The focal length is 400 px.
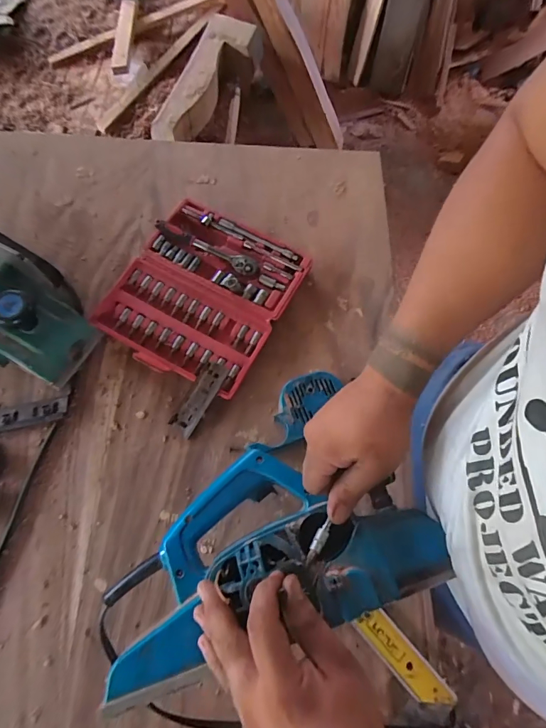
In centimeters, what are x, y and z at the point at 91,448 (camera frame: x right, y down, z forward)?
(-24.1, 11.2, 53.1)

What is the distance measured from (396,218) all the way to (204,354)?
153.3 centimetres

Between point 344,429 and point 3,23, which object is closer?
point 344,429

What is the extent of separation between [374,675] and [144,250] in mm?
642

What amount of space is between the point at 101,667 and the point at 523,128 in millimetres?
664

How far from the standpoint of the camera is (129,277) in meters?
0.615

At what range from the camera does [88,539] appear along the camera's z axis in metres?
0.496

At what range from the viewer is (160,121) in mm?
1129

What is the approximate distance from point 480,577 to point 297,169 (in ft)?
2.280

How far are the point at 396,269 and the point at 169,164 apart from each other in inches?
46.14

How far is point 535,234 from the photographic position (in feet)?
1.069

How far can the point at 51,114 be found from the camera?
4.122 feet

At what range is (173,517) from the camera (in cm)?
50.7

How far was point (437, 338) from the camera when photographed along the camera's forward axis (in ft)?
1.140

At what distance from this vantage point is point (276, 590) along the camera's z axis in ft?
1.001

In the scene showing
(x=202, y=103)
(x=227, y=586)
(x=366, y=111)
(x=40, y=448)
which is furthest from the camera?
(x=366, y=111)

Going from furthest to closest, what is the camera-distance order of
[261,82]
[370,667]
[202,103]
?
1. [261,82]
2. [202,103]
3. [370,667]

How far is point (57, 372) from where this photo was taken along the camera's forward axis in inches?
21.24

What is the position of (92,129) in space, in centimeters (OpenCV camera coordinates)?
(-56.9, -73.9, 125.7)

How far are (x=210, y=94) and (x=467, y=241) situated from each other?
45.40 inches

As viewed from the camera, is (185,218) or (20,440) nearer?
(20,440)

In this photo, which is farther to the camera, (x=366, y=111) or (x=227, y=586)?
(x=366, y=111)

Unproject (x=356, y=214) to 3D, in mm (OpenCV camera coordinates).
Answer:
(148, -264, 706)
